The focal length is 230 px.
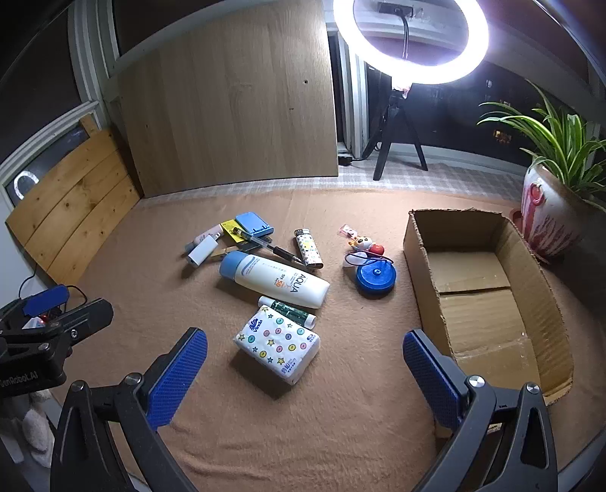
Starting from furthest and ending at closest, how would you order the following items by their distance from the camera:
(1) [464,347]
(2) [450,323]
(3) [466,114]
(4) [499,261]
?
(3) [466,114]
(4) [499,261]
(2) [450,323]
(1) [464,347]

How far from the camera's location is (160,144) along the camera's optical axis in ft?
1.501

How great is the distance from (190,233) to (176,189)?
234mm

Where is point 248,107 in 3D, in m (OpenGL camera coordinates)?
(-0.114, 0.318, -0.395)

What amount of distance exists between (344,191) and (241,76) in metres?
0.323

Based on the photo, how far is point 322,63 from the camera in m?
0.319

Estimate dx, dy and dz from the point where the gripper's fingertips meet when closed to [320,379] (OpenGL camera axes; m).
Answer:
(0.016, -0.081, -0.085)

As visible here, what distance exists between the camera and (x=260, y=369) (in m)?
0.228

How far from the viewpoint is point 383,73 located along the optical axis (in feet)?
1.043

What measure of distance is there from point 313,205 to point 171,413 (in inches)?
14.92

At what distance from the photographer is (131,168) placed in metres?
0.535

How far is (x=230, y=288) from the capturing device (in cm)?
30.5

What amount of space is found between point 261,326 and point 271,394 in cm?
7.3

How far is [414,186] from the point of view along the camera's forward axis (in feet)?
1.378

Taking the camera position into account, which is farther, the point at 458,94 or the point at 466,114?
the point at 466,114

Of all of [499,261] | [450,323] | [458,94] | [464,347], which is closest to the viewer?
[464,347]

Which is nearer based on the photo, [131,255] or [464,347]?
[464,347]

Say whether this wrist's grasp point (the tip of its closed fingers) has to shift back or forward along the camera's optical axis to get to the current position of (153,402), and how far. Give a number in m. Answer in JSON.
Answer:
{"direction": "back", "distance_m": 0.074}

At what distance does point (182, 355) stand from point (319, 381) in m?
0.169

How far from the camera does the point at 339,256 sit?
317mm

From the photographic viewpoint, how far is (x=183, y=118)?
415 mm

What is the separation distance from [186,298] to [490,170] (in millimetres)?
759

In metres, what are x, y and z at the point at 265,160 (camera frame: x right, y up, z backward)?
(-0.084, 0.220, -0.468)

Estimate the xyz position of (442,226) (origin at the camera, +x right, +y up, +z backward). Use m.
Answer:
(0.186, 0.049, -0.275)

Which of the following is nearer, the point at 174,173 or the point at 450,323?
the point at 450,323

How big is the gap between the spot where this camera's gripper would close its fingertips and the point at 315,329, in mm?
129

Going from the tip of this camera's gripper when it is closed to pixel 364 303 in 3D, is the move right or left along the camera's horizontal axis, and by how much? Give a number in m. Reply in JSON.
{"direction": "right", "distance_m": 0.070}
